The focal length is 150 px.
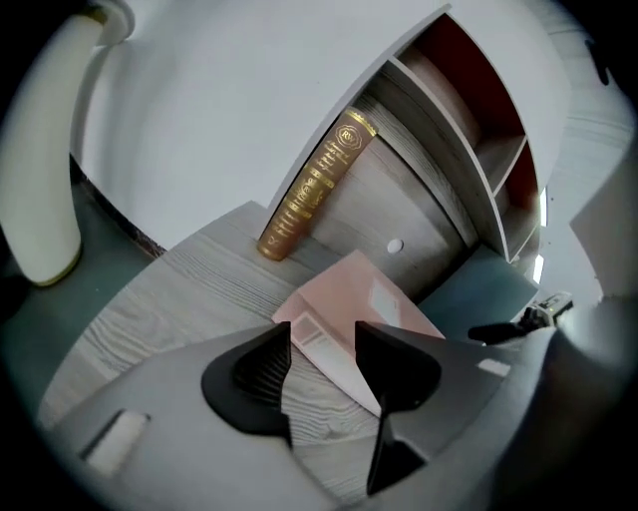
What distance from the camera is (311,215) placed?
0.193m

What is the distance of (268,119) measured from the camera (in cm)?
24.1

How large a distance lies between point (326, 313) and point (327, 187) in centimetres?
14.0

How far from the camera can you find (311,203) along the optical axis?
181mm

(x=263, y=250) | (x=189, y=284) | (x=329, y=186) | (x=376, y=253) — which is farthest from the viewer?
(x=376, y=253)

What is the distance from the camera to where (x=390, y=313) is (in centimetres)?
16.5

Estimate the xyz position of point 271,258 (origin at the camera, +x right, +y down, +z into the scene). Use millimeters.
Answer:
(-73, 9, 219)

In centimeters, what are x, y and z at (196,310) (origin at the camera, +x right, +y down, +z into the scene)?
(-11.0, 5.1, 10.7)

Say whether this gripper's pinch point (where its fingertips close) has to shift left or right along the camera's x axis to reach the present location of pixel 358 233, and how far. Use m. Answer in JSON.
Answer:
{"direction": "right", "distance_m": 0.089}

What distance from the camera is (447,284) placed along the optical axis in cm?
42.0

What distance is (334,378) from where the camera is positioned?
0.129 m

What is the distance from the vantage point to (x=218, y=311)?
120 millimetres

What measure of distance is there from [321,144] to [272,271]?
0.569ft

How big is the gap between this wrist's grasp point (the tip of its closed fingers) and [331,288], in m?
0.052

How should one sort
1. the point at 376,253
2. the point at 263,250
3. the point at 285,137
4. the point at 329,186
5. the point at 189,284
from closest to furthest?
1. the point at 189,284
2. the point at 329,186
3. the point at 263,250
4. the point at 285,137
5. the point at 376,253

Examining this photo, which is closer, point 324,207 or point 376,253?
point 324,207

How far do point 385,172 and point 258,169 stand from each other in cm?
28.3

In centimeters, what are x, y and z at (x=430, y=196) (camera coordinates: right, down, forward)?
(28.2, -14.7, 32.4)

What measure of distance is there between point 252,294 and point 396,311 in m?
0.178

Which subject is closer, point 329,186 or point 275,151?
point 329,186

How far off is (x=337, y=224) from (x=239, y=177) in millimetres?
258

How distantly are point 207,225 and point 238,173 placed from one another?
0.181 meters

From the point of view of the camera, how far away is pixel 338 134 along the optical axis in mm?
140

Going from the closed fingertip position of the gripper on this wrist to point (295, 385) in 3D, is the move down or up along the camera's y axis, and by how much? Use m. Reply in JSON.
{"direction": "down", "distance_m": 0.068}

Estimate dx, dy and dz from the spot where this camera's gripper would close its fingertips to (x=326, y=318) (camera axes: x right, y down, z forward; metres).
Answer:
(-0.003, 0.003, 0.013)

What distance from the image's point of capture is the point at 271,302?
0.166 m
